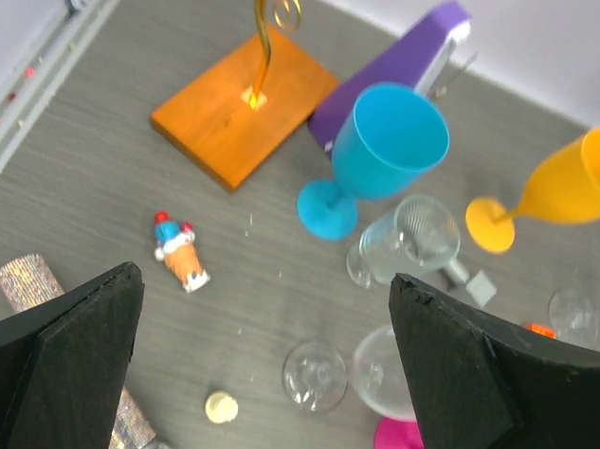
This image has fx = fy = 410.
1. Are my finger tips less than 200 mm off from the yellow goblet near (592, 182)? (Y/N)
N
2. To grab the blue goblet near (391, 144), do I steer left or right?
right
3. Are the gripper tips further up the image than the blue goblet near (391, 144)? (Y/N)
N
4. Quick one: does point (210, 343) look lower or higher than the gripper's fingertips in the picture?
lower
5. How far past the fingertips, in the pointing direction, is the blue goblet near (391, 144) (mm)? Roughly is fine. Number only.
224
